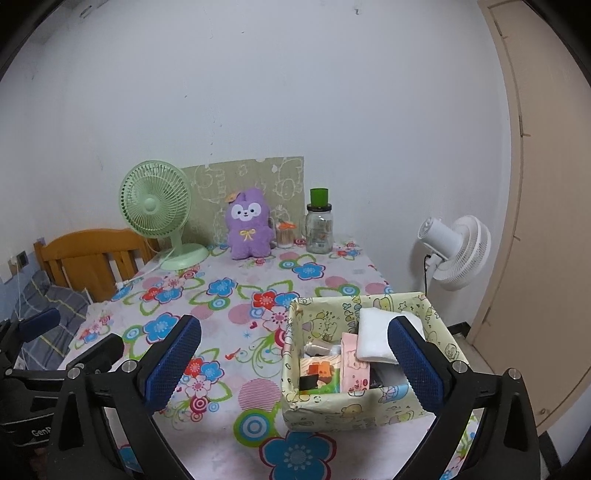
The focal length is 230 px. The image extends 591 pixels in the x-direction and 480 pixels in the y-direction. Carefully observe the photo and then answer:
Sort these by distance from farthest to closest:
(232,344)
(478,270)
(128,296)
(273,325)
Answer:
(478,270)
(128,296)
(273,325)
(232,344)

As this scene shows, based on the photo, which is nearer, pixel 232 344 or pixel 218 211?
pixel 232 344

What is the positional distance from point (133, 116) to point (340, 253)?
876 mm

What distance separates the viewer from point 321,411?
6.37 inches

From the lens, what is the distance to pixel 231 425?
21.4 cm

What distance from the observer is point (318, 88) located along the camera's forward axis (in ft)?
1.95

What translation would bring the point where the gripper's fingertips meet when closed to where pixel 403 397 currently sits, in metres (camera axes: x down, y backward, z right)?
(0.095, -0.031, 0.099)

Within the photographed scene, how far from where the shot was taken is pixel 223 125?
2.047 feet

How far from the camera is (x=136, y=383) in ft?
0.18

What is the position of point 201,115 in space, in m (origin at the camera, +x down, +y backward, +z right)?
(-0.450, -0.600, -0.301)

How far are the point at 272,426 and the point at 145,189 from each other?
22.45 inches

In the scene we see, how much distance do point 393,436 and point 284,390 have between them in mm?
158

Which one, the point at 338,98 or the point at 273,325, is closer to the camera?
the point at 273,325

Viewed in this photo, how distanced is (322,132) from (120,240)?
33.13 inches

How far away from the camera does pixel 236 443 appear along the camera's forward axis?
0.19m

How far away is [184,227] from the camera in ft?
2.46

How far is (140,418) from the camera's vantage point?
0.04 meters

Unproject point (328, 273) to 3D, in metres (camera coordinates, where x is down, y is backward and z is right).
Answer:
(0.051, -0.557, 0.087)

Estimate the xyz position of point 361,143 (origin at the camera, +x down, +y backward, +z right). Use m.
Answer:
(-0.368, -0.677, 0.225)

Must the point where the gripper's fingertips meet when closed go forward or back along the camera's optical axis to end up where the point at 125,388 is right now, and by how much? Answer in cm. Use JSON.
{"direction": "back", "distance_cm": 7.9}

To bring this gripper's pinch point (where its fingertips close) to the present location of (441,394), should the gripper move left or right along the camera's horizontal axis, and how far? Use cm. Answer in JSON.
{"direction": "right", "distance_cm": 4.9}

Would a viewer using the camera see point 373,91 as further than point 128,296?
Yes

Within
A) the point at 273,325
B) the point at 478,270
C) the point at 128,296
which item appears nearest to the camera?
the point at 273,325

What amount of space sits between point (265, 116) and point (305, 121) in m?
0.13

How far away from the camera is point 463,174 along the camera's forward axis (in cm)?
72.4

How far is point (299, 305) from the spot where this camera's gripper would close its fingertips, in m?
0.17

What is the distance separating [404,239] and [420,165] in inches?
11.79
